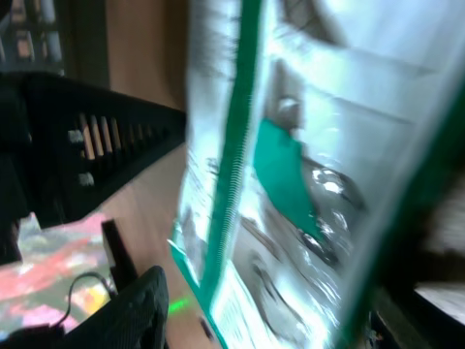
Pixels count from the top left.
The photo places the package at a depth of 8.8 centimeters.
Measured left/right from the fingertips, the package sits 2.6 centimeters to the right.
